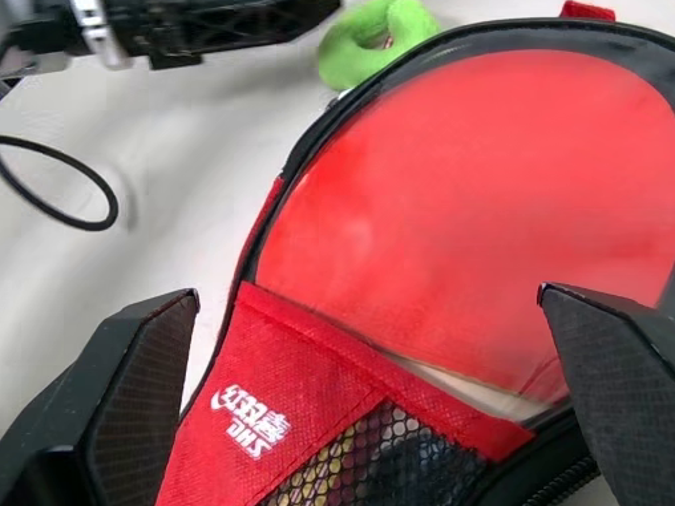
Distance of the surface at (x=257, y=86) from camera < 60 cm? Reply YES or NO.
YES
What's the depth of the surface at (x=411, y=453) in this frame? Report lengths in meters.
0.145 m
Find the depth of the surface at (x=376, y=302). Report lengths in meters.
0.183 m
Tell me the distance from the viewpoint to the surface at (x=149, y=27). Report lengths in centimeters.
23.7 cm
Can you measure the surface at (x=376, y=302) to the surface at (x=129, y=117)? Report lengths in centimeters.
28.7 cm
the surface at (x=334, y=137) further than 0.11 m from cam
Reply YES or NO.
YES
